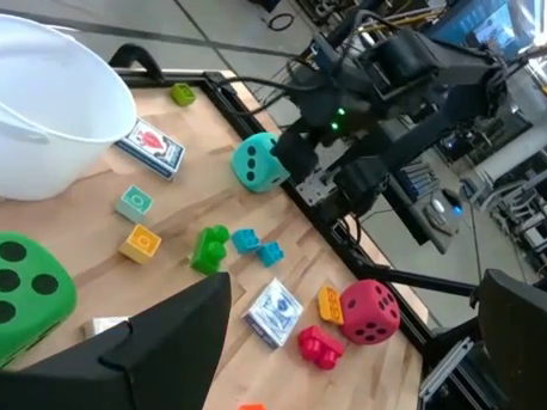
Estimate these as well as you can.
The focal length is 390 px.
If the green block at <209, 255> and the green die at <1, 286> were lined up directly in front of the lens without changing how far each is from it, which would stay fully visible, the green die at <1, 286> or the green block at <209, 255>?
The green die.
If the green block at <209, 255> and the green die at <1, 286> exchange spots in this image, where does the green block at <209, 255> sit relative to the green die at <1, 286>, right or left?
Left.
Which should a helper touch first if told to work through the objects from right to left in this photo, the green die at <1, 286> or the green block at <209, 255>?
The green block.
Someone says the small teal block at <135, 202> is farther from the camera than the green die at <1, 286>. Are they right?
Yes.
Would a line sliding down from the top of the photo reach the green die at <1, 286> before the small teal block at <135, 202>?
No.
